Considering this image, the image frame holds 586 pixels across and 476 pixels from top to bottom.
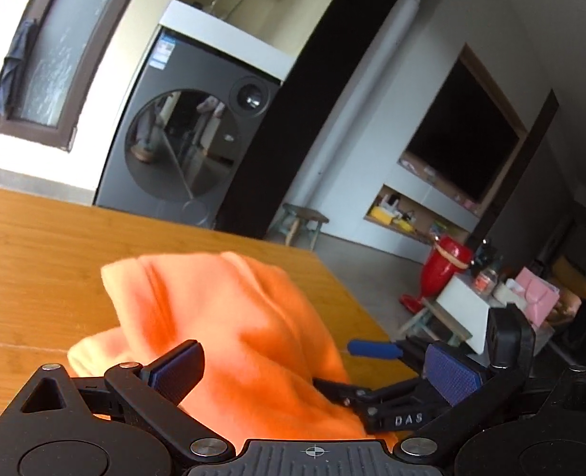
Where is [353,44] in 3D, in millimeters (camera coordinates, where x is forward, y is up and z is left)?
(1611, 996, -293)

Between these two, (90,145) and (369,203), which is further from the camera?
(369,203)

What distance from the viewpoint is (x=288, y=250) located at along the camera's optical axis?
672mm

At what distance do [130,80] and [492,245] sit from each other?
14.720 feet

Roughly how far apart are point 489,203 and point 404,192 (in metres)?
1.498

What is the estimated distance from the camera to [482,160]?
3232 millimetres

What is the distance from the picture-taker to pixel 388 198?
3.024m

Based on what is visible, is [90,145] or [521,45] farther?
[521,45]

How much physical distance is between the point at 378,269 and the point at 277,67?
174.1 centimetres

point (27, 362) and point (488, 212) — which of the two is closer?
point (27, 362)

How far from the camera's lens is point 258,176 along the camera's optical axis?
5.887 ft

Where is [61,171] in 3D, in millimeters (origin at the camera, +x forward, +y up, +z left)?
(1355, 317, 1061)

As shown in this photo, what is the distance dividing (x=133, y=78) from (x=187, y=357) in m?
1.525

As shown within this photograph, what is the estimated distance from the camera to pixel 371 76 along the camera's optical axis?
6.842 ft

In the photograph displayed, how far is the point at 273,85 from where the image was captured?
156.1 cm

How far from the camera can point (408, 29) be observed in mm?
2111

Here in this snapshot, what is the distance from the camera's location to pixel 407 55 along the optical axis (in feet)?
7.316

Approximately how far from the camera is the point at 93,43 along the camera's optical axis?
1.162 m

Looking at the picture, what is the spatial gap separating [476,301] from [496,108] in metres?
2.257

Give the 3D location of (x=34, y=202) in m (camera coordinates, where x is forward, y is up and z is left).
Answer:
(0.384, 0.053, 0.349)

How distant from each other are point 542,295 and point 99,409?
96.23 inches

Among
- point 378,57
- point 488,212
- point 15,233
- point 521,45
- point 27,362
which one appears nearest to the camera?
point 27,362

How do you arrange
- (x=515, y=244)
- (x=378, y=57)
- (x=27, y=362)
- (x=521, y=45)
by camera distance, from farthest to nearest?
(x=515, y=244) > (x=521, y=45) > (x=378, y=57) > (x=27, y=362)
